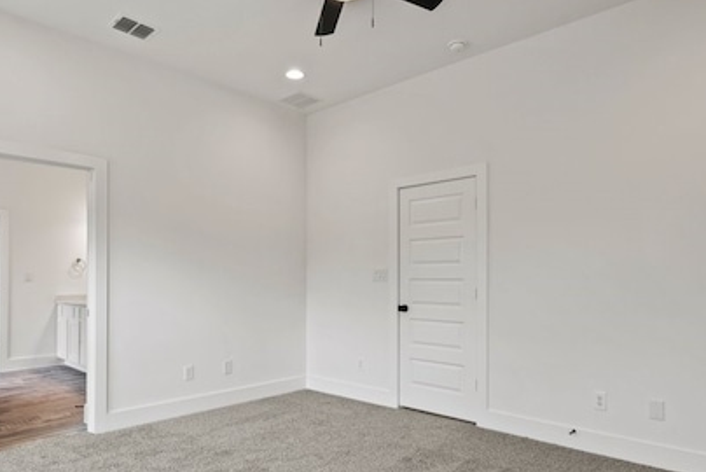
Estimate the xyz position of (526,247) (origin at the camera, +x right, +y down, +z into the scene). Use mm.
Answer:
(1342, 113, 3891)

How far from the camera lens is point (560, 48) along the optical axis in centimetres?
389

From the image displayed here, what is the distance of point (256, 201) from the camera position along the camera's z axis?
4.97 m

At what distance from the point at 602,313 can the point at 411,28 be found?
2489 millimetres

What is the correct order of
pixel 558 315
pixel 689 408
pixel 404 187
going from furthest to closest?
pixel 404 187, pixel 558 315, pixel 689 408

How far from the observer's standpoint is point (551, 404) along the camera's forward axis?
11.9ft

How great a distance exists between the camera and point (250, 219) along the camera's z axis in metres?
4.90

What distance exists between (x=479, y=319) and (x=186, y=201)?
9.16ft

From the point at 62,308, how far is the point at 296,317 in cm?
354

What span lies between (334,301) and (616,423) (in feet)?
9.05

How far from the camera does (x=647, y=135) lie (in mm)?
3454

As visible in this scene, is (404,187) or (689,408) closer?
(689,408)

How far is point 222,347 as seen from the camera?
14.7ft

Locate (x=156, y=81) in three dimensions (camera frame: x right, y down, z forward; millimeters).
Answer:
(-1731, -1326, 4231)

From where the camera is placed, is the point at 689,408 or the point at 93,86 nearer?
the point at 689,408

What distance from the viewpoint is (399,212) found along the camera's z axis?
15.5ft

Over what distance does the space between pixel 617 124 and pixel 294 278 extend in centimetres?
324

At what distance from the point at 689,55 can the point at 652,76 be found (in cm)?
21

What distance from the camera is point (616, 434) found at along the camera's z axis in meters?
3.34

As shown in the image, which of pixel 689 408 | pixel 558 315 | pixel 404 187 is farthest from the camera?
pixel 404 187

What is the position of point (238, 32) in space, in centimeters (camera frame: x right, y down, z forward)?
(-89, -151, 376)

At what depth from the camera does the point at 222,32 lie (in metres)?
3.76

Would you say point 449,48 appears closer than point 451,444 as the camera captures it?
No
